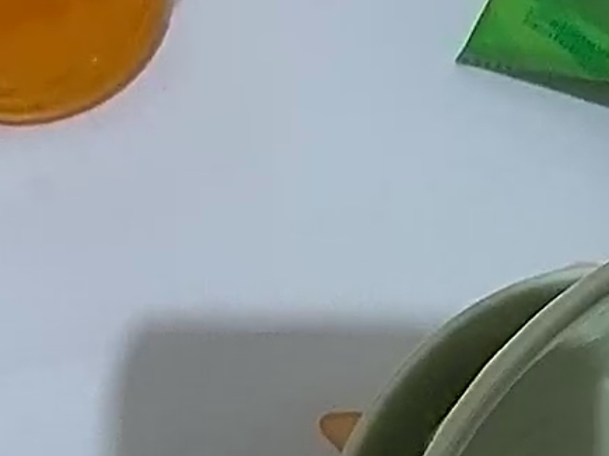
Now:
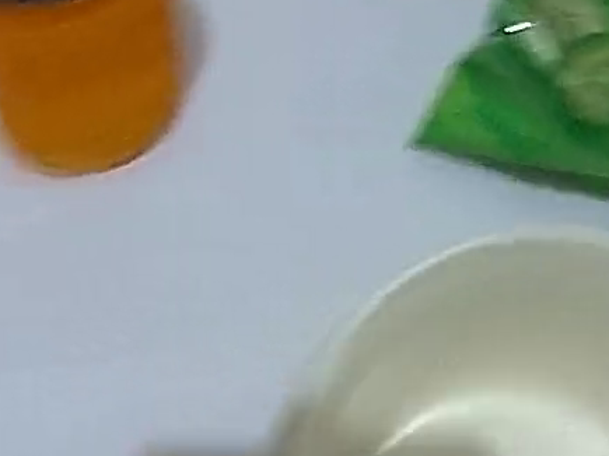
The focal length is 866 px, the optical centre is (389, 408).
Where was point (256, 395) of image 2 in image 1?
[279, 392]
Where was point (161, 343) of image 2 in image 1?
[155, 332]
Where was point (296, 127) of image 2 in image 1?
[310, 45]
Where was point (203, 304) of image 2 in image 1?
[205, 278]
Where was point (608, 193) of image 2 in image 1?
out of view
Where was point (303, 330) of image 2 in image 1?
[333, 305]
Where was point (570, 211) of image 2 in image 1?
out of view
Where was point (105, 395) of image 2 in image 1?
[89, 404]
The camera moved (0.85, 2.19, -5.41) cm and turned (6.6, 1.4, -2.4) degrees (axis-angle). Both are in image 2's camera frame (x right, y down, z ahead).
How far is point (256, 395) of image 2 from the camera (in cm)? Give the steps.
In image 1: (279, 392)
Lens distortion: small
With the camera's turn undone = (279, 392) rotated by (-6.6, -1.4, 2.4) degrees = (256, 487)
Disparity in y = 487 - 395 = 92 px
Pixels from centre = 487 - 408 = 79 px
Depth = (focal length * move down - pixels from centre * move ahead) / disparity = (866 * 2.19 - 79 * (-5.41)) / 92 = (1896.54 - (-427.39)) / 92 = 2323.93 / 92 = 25.3 cm
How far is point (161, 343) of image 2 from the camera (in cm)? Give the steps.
In image 1: (155, 332)
Lens distortion: too large to triangulate
Depth ≈ 25.1 cm
